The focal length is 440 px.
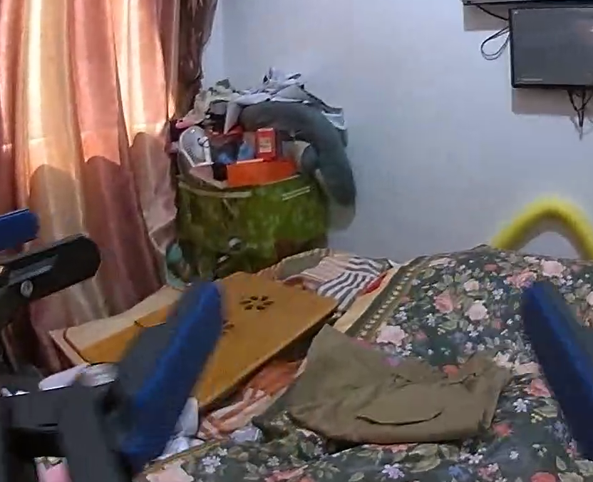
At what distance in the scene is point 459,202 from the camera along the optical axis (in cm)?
168.2

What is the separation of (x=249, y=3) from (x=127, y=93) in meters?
0.813

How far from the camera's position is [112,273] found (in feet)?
5.762

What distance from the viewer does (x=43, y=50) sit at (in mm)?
1449

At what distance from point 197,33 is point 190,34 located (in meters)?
0.046

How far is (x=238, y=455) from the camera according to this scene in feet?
1.793

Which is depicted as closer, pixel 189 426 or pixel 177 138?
pixel 189 426

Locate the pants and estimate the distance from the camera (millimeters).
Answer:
(398, 399), 573 millimeters

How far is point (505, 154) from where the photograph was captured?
1.500 m

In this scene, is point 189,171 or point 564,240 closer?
point 564,240

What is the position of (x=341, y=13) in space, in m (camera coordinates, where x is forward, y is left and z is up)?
(1.754, -0.177, 0.994)

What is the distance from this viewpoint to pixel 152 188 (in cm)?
197.4

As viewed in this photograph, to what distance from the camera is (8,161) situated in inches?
56.05

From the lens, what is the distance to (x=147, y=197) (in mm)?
1953

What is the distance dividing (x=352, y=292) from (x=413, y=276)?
8.47 inches

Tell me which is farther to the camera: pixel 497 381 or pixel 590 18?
pixel 590 18

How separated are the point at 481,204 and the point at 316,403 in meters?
1.273

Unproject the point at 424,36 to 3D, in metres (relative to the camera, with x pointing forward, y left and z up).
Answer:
(1.553, -0.493, 0.805)
